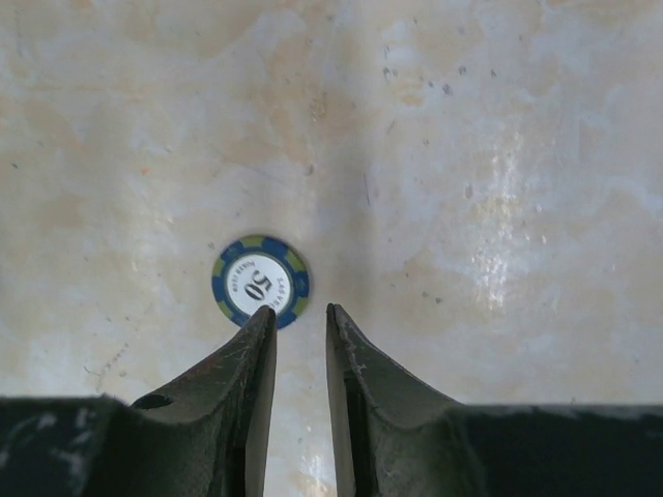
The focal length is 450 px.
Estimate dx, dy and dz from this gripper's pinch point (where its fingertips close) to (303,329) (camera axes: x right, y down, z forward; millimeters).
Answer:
(-2, 12, 34)

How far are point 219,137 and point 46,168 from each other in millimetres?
77

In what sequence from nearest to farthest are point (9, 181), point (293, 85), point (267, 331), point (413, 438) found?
point (413, 438)
point (267, 331)
point (293, 85)
point (9, 181)

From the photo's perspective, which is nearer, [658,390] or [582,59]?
[582,59]

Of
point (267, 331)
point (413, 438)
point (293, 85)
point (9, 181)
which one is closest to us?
point (413, 438)

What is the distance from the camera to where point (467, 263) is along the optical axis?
0.168 metres

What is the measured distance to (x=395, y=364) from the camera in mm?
96

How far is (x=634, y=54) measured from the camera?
144 millimetres

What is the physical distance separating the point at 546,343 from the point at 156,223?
15.9 centimetres

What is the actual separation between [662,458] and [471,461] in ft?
0.042

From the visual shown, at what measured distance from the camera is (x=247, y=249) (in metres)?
0.177

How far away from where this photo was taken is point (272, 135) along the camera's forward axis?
0.164 meters

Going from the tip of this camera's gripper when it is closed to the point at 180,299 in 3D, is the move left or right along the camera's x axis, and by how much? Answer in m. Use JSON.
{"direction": "left", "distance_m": 0.054}

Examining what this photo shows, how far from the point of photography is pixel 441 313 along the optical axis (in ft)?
0.569

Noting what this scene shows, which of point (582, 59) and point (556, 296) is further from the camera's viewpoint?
point (556, 296)

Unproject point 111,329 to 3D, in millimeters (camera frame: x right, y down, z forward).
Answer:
(-98, 36, 195)

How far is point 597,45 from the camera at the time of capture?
5.70 inches

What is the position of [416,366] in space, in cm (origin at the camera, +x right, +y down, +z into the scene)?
(3.4, 4.7, 18.1)

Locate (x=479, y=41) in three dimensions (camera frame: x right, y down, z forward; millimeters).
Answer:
(48, -68, 149)

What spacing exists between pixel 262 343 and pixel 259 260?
6.7cm

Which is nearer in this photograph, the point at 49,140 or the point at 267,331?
the point at 267,331

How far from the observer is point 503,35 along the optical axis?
14.7cm

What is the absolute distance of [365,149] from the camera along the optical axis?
0.162 metres

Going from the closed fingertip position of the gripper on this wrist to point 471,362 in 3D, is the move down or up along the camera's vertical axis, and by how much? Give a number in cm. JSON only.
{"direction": "down", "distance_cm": 2.3}

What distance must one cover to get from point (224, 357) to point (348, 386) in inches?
1.07

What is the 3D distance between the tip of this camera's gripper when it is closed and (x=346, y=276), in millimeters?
32

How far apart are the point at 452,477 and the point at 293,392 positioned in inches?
6.29
